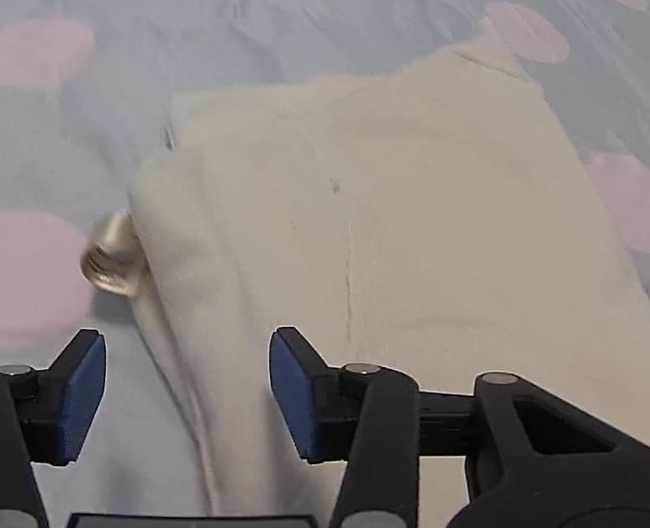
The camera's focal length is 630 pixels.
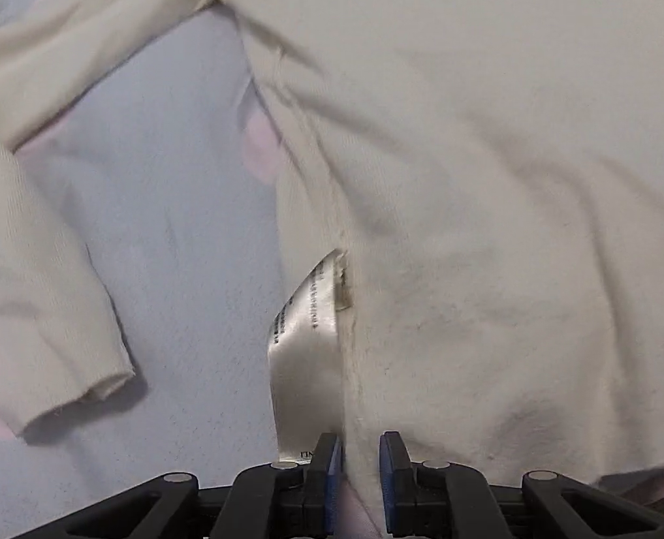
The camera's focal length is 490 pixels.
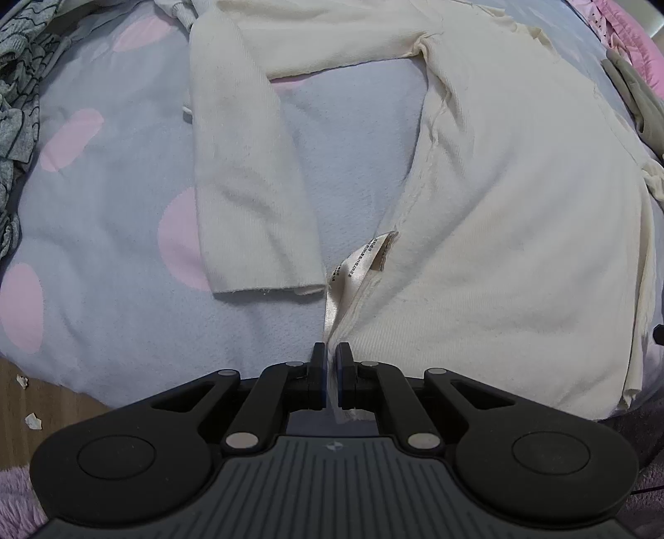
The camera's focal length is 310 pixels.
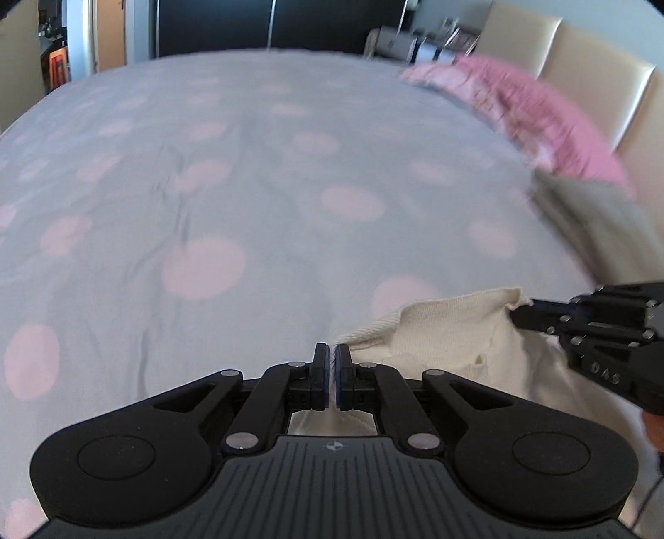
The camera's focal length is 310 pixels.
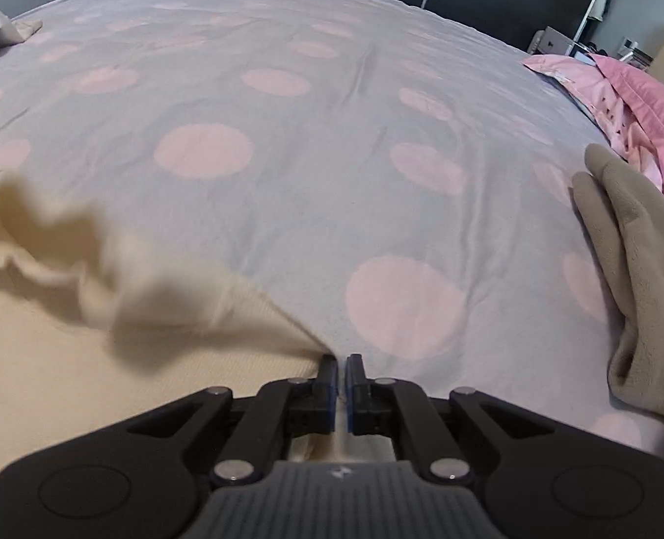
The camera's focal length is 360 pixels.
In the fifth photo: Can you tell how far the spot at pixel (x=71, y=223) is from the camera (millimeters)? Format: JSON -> {"result_mm": 124}
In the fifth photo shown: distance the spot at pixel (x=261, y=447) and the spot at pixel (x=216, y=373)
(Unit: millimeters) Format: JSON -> {"result_mm": 75}
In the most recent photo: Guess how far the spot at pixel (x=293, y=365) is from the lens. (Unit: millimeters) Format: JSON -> {"result_mm": 140}
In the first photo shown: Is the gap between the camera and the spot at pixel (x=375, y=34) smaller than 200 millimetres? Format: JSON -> {"result": false}
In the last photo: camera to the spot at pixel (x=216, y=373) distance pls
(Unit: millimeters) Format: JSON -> {"result_mm": 132}
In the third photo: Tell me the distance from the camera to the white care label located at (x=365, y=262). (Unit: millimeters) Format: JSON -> {"result_mm": 168}
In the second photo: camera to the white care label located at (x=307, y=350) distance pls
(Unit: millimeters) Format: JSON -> {"result_mm": 169}
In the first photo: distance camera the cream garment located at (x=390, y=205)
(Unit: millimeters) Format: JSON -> {"result_mm": 254}
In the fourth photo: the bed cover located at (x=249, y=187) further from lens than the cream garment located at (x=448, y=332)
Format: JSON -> {"result": true}
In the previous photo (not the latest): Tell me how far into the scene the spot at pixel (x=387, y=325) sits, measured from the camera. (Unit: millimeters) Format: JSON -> {"result_mm": 167}
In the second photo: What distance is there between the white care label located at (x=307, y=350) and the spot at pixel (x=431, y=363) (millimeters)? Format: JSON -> {"result_mm": 45}
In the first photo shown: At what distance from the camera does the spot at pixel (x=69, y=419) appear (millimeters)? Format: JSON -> {"result_mm": 91}
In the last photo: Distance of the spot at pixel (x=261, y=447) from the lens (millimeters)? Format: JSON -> {"result_mm": 64}
